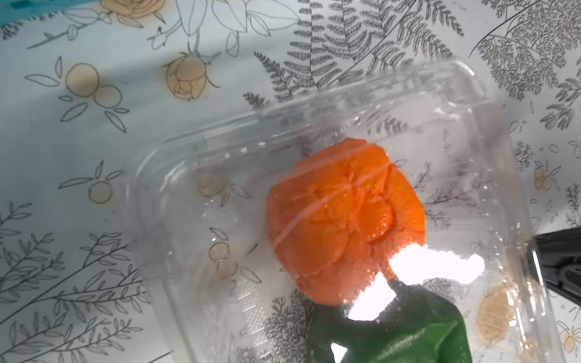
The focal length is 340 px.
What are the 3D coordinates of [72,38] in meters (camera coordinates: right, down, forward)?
(-0.084, -0.052, 0.149)

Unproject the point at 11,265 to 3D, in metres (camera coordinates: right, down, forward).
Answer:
(-0.104, 0.030, 0.139)

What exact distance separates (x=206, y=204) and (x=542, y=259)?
14.8cm

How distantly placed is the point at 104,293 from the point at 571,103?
0.295 metres

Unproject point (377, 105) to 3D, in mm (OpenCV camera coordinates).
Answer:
(47, -38, 180)

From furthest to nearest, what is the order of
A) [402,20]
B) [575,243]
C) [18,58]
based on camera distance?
[402,20], [18,58], [575,243]

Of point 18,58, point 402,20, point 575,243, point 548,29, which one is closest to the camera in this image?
point 575,243

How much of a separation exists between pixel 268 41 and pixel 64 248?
4.69 inches

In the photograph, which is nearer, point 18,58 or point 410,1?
point 18,58

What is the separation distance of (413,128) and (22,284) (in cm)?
18.8

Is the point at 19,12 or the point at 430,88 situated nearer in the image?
the point at 19,12

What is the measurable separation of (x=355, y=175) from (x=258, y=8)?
91 mm

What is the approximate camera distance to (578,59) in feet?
0.725

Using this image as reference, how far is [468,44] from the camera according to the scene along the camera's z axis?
198 mm

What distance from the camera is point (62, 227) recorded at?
0.143 m

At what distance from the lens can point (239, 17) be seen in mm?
166

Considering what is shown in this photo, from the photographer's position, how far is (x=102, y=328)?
14.4cm

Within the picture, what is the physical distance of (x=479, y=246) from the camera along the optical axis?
0.629ft

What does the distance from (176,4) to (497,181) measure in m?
0.195

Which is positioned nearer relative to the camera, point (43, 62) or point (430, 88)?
point (43, 62)

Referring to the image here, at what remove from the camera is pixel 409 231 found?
0.132m

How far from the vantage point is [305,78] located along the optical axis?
17.2 cm

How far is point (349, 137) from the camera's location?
0.175 meters
